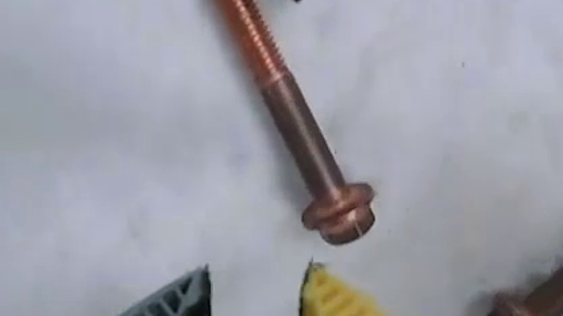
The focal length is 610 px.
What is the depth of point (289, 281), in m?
0.183
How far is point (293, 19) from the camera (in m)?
0.152
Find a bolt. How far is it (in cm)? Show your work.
Location: (339, 214)
Endpoints: (225, 23), (357, 238)
Size in pixels = √((357 − 225)² + (238 − 23)²) = 252 px
Actual size ≈ 6.6 cm
Depth = focal length × actual size ÷ size in pixels = 610 × 6.6 ÷ 252 = 16.0 cm
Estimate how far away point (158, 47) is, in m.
0.155
